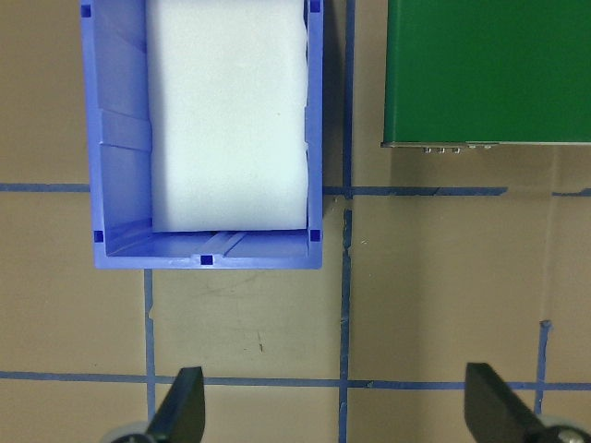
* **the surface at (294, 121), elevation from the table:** 3.0 cm
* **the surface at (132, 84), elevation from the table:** 6.7 cm
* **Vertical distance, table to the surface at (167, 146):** 3.5 cm
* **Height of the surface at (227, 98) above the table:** 3.1 cm
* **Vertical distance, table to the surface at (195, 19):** 3.1 cm
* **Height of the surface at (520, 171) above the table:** 0.0 cm
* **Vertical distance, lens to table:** 50.2 cm
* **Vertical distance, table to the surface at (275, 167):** 3.2 cm
